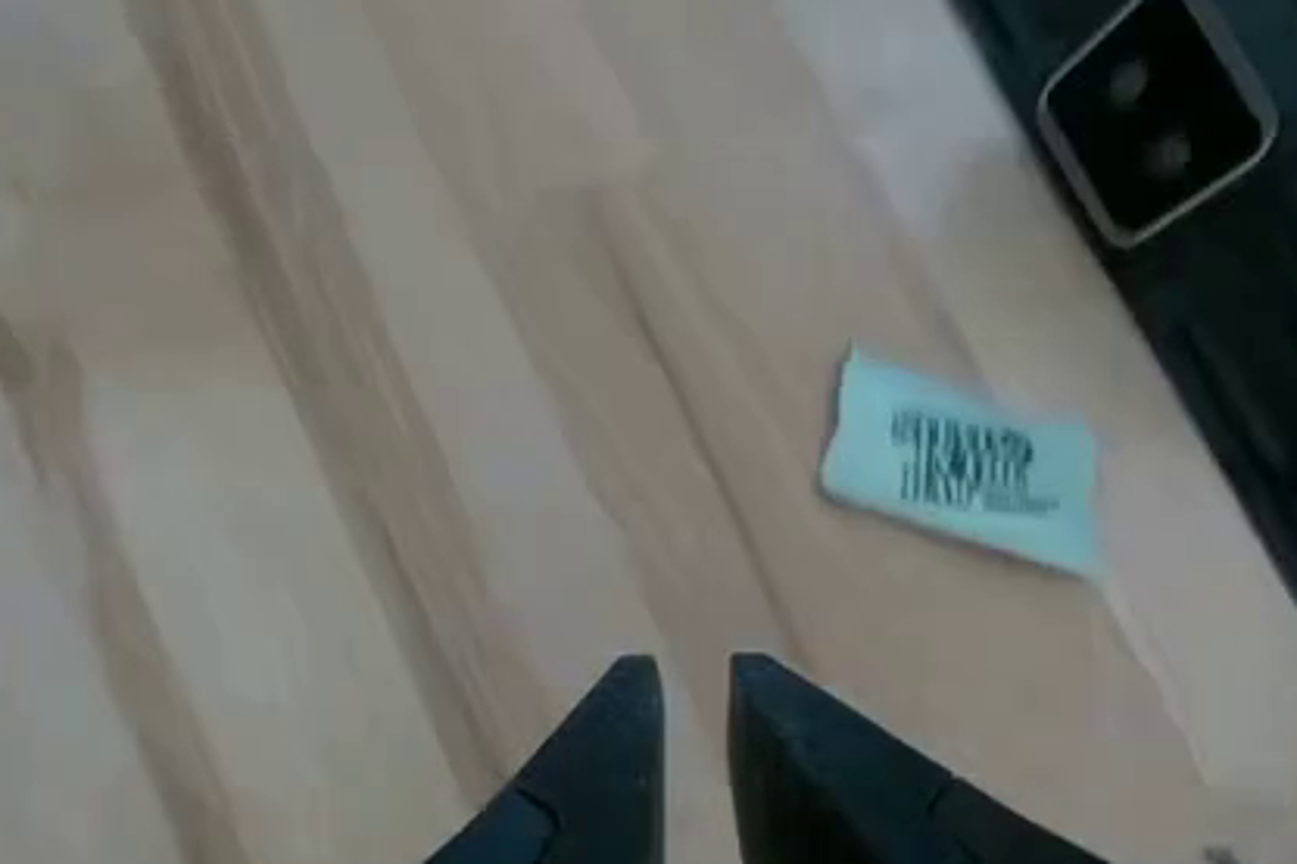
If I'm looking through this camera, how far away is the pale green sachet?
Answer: 219 millimetres
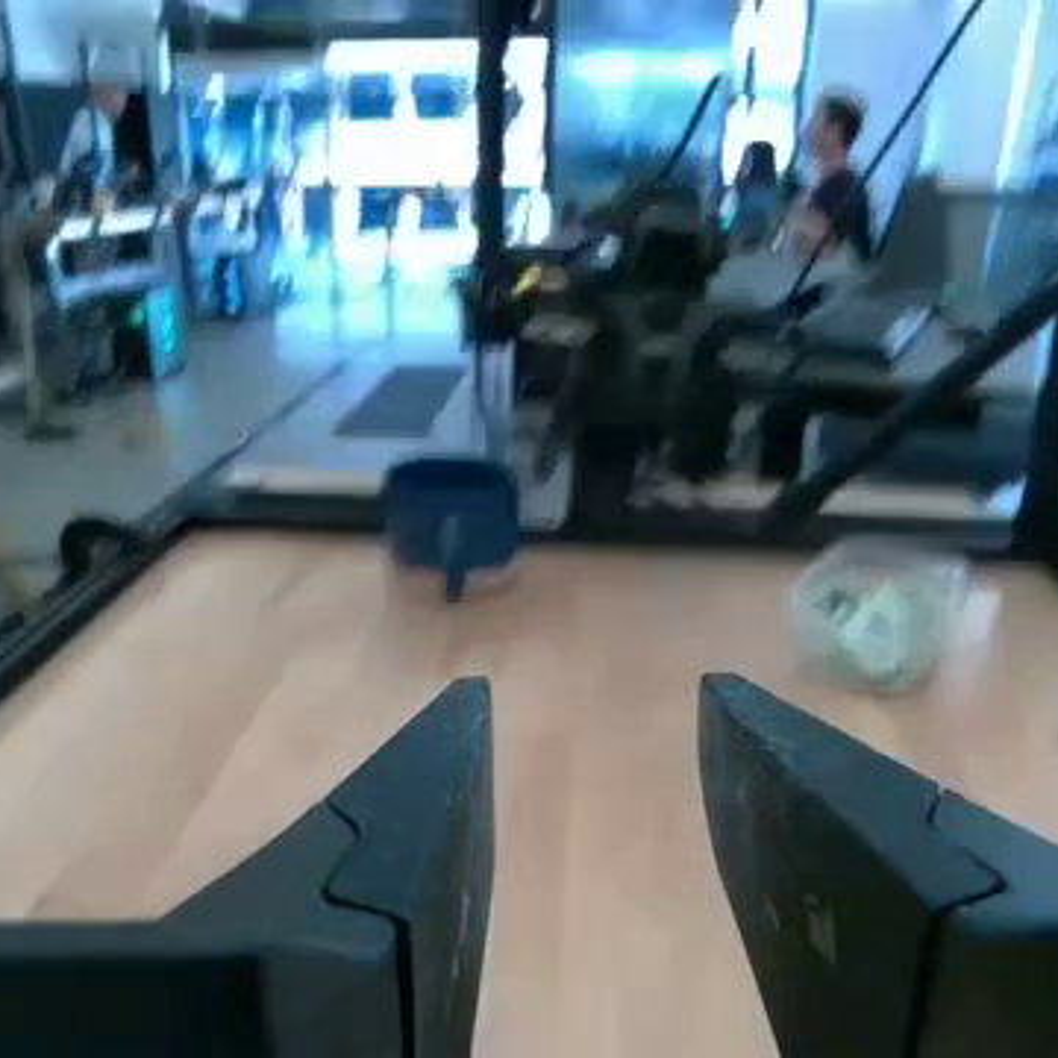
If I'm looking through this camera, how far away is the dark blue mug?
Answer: 672 millimetres
